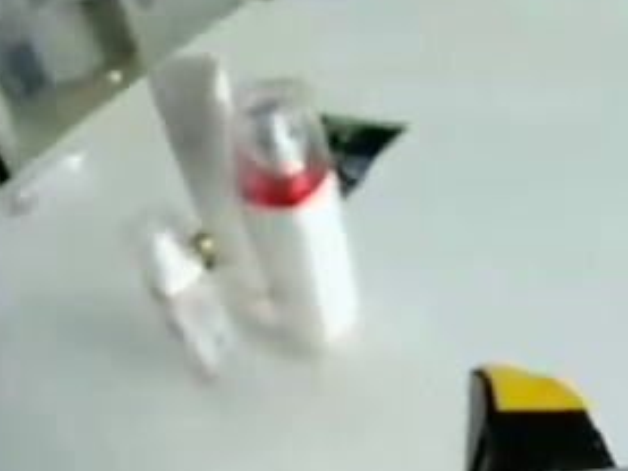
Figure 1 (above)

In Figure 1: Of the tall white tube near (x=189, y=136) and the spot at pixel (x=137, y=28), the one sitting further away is the spot at pixel (x=137, y=28).
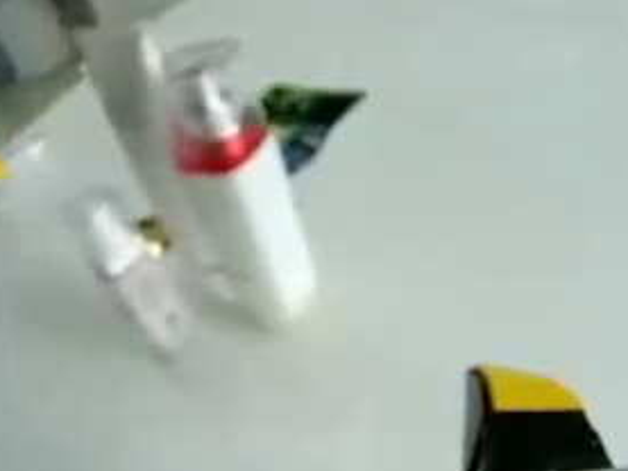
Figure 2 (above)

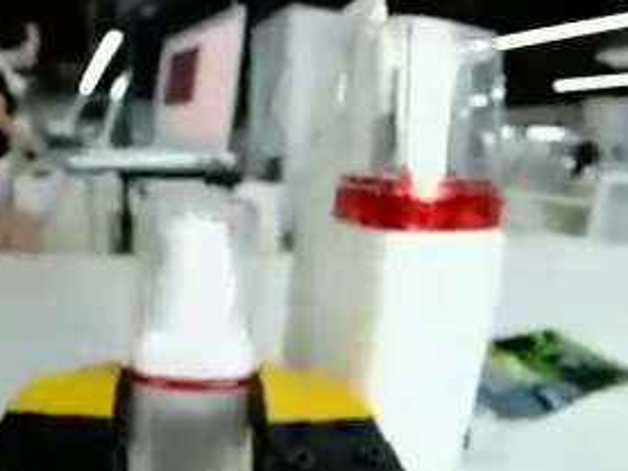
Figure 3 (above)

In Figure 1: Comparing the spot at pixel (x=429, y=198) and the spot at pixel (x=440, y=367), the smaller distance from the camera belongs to the spot at pixel (x=440, y=367).
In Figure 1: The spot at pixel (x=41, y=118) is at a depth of 9.5 feet.
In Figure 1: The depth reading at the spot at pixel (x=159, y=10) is 8.4 feet.
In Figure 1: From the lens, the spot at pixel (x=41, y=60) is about 10.7 feet away.
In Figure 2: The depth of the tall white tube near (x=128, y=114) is 0.7 feet.
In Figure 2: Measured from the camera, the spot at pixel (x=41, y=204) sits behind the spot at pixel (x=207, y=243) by 0.6 feet.
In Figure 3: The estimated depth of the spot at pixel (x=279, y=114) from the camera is 14.5 feet.
